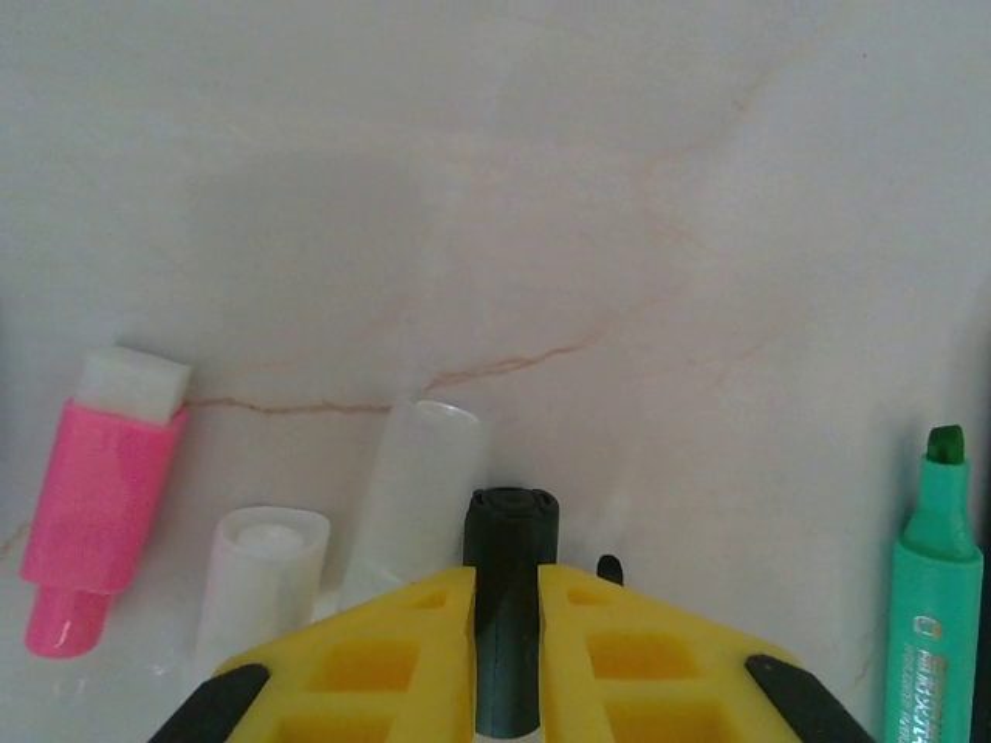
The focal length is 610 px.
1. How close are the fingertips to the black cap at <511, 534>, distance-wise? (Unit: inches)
0.5 in
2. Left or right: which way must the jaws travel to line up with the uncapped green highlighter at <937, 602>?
right
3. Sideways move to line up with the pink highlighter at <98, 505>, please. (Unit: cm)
5.2 cm to the left
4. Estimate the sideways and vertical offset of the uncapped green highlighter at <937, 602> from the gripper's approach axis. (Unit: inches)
3.5 in to the right, 1.0 in down
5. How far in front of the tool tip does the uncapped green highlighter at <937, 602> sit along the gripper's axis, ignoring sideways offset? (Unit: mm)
22 mm
